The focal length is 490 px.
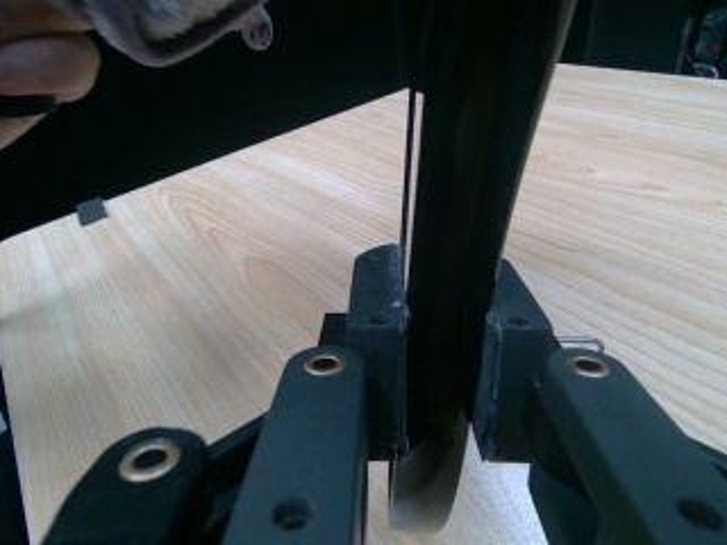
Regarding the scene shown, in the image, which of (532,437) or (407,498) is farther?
(407,498)

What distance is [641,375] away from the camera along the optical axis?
18.8 cm

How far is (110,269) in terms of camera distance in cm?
33.1

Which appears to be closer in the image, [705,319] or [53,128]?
[705,319]

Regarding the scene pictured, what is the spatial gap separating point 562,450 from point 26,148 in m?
1.09

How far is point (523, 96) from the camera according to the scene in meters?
0.06

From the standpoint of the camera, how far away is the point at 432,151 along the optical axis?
70 mm

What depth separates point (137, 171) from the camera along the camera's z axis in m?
1.04

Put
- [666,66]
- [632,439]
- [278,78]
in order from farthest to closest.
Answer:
[666,66] > [278,78] > [632,439]

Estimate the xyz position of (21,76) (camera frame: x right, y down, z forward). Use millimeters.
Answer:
(-104, -60, 155)

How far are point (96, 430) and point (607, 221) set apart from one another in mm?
283

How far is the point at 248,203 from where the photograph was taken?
15.01 inches

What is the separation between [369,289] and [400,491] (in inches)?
1.71

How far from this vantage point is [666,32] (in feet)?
4.14

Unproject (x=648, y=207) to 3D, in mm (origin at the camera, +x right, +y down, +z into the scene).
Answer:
(171, -39, 286)

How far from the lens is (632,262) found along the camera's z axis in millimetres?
247

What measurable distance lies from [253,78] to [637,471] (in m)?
1.19

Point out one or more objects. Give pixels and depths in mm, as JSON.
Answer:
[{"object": "tray", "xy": [469, 171], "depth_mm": 69}]
